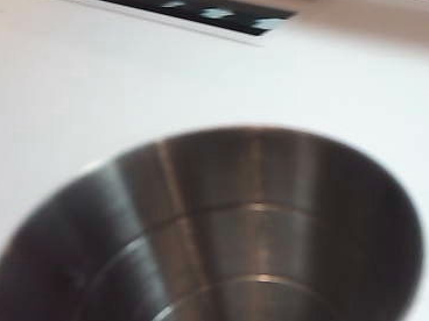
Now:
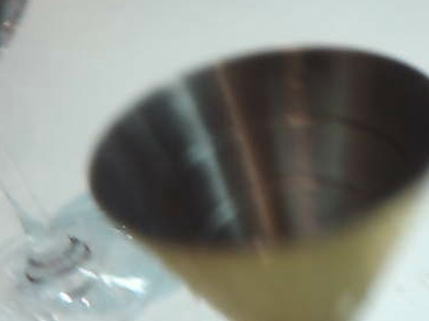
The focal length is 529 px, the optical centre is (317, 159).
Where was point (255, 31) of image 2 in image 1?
[207, 109]
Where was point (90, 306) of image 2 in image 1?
out of view
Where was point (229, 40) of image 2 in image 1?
[179, 119]
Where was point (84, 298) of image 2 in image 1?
out of view
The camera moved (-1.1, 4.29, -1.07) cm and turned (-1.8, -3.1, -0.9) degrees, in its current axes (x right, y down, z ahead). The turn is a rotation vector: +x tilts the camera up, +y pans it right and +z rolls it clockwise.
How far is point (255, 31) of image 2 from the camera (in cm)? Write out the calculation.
Match in image 1: (207, 109)
Lens distortion: small
With the camera's turn undone = (207, 109) rotated by (1.8, 3.1, 0.9) degrees = (237, 91)
Parallax in y = 91 − 31 = 60 px
Pixels from centre = 91 − 159 = -68 px
Depth = (focal length × move down − pixels from centre × move ahead) ÷ parallax = (529 × 4.29 − (-68) × (-1.07)) ÷ 60 = (2269.41 − 72.76) ÷ 60 = 2196.65 ÷ 60 = 36.6 cm
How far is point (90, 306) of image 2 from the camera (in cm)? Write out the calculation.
Match in image 1: out of view, so can't triangulate
Estimated depth ≈ 19.1 cm
